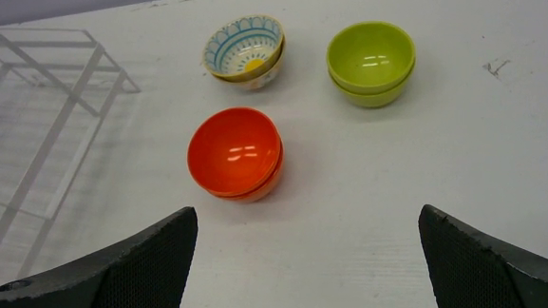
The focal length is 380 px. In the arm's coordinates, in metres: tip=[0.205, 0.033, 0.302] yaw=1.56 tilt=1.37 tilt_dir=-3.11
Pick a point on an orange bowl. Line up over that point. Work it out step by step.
Orange bowl: at (235, 154)
Going straight down, the gripper lands at: (371, 301)
Error right in the image ≈ -0.158 m
Error up in the image ≈ 0.179 m
Image right, in the arm's axes = (cos(yaw), sin(yaw)) = (cos(1.56), sin(1.56)) = (0.011, 1.000)
Image up, in the arm's axes = (-sin(yaw), cos(yaw)) = (-1.000, 0.011)
Move = error right · image right + error up · image up = -0.158 · (0.011, 1.000) + 0.179 · (-1.000, 0.011) = (-0.181, -0.156) m
Target = tip + move = (0.205, 0.033) + (-0.181, -0.156) = (0.024, -0.123) m
Length of the move = √((-0.181)² + (-0.156)²) = 0.239 m
Lined up before moving (within 0.02 m)? 0.239 ≥ 0.02, so no
